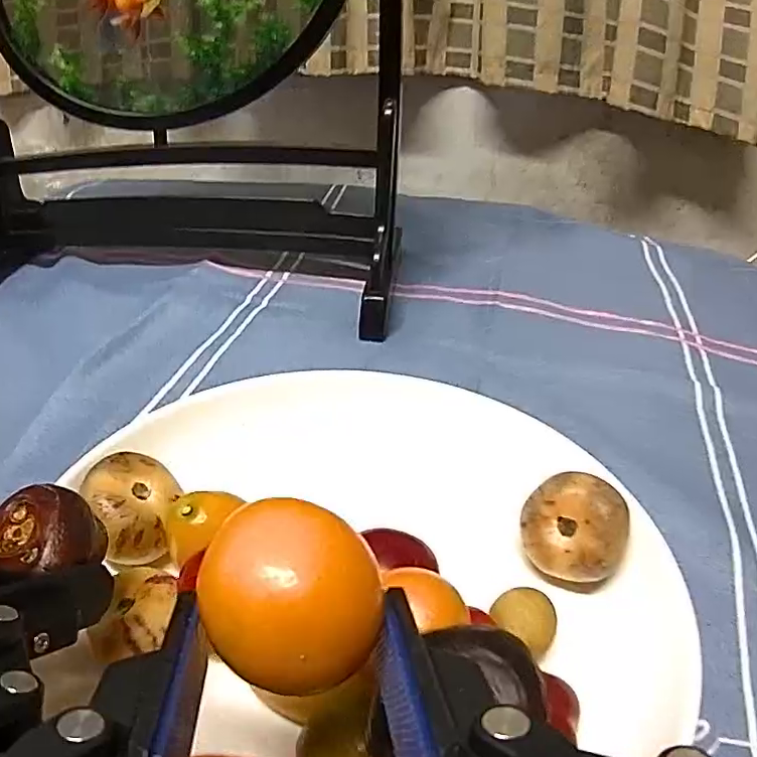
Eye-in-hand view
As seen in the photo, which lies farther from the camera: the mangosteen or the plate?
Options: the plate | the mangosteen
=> the plate
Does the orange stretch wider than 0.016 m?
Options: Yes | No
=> Yes
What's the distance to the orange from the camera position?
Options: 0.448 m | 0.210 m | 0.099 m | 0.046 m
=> 0.099 m
